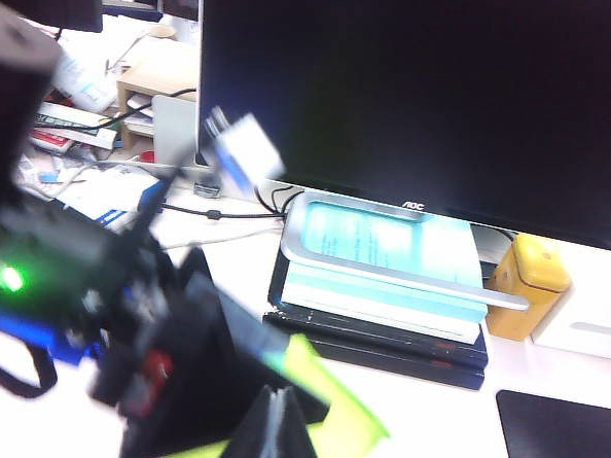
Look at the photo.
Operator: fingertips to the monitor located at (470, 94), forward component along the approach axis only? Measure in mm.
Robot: approx. 404 millimetres
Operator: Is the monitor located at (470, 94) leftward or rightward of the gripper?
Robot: right
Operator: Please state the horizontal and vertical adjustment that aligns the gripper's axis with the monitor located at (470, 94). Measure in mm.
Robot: right: 152 millimetres; down: 64 millimetres
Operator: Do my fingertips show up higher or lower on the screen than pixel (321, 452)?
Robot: higher
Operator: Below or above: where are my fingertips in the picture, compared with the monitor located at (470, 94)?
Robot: below
